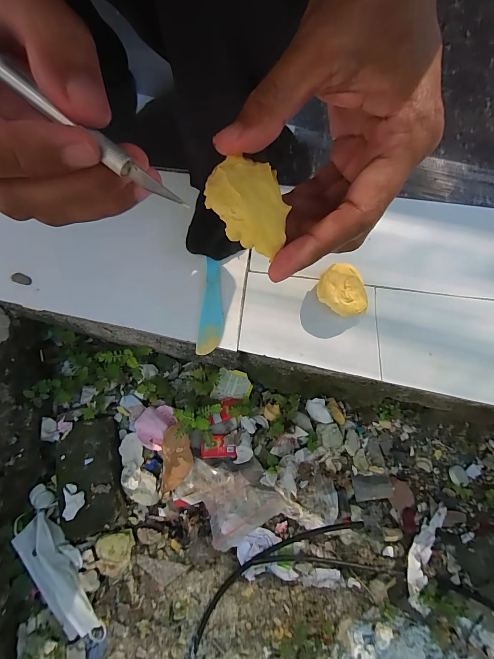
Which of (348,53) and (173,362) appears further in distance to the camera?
(173,362)

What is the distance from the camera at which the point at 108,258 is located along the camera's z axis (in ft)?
1.392

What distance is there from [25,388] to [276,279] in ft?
1.487

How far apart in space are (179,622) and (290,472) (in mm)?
276

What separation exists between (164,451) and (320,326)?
29.4 cm

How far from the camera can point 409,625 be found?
19.46 inches

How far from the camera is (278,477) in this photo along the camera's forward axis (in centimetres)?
50.3

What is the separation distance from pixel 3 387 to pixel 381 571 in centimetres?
60.7

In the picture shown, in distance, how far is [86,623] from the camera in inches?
17.33

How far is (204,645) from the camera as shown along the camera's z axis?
0.483 m

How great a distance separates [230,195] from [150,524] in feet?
1.732

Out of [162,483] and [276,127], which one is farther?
[162,483]

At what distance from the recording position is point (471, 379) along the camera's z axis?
391 mm

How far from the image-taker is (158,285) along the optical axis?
0.413 metres

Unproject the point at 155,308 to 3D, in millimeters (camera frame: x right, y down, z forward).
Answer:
(-114, -26, 408)

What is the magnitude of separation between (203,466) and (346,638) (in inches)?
13.18

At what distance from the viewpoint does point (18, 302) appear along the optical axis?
16.07 inches

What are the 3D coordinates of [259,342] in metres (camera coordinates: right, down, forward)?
(0.015, 0.015, 0.405)

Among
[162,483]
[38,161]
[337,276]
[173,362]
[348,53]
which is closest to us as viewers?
[38,161]

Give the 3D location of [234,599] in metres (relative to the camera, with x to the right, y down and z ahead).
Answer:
(-0.018, 0.410, 0.500)

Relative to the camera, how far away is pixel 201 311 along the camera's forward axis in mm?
411

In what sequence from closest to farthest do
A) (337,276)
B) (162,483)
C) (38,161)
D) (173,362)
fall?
(38,161), (337,276), (162,483), (173,362)

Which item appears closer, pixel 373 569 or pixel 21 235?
pixel 21 235
